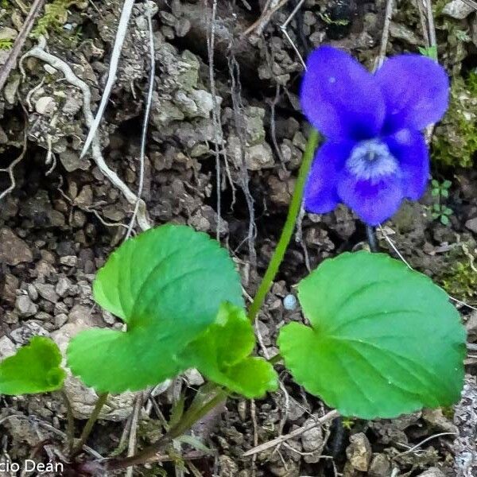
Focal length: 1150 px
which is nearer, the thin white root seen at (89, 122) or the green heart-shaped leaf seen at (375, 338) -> The green heart-shaped leaf
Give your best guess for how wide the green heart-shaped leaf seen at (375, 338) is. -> About 23 mm
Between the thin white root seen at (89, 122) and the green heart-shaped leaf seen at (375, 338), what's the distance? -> About 56 mm
